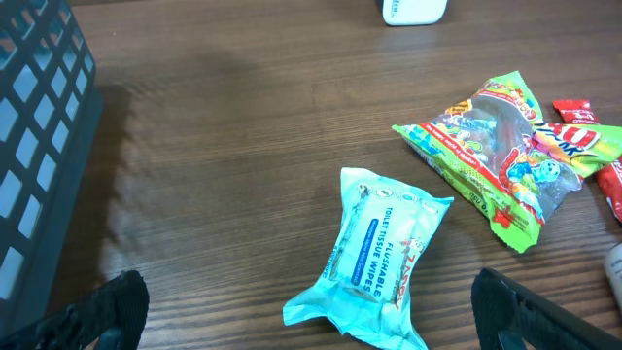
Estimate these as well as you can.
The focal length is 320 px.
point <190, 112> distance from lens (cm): 33.8
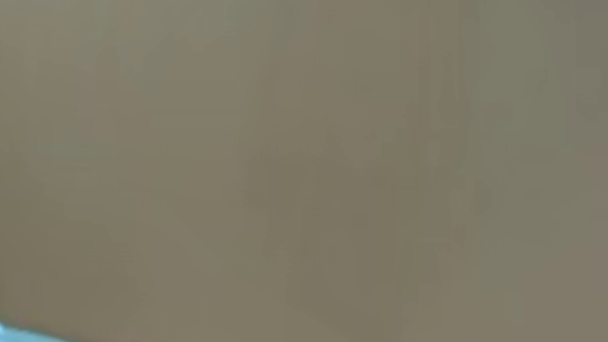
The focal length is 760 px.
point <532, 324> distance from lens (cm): 58.1
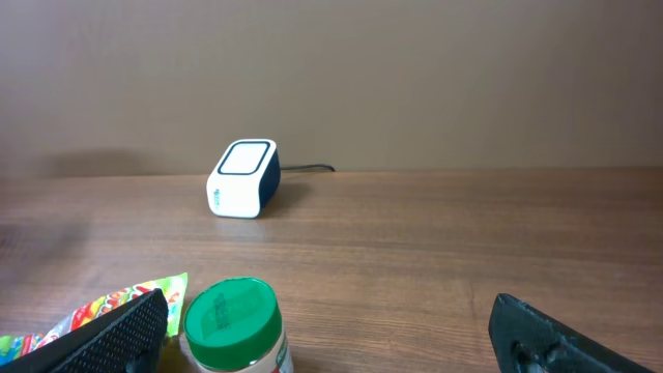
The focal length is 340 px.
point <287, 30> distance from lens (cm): 55.0
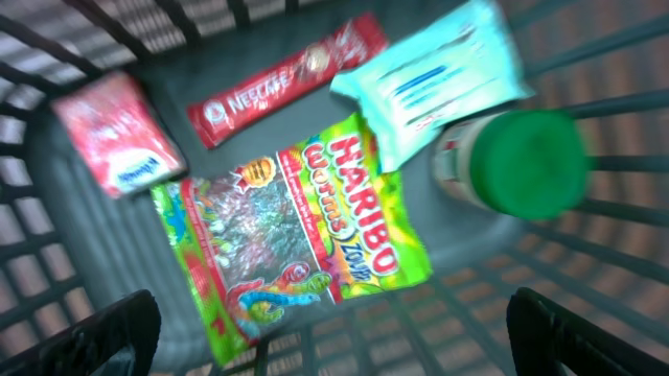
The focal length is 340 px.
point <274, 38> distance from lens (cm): 25.4
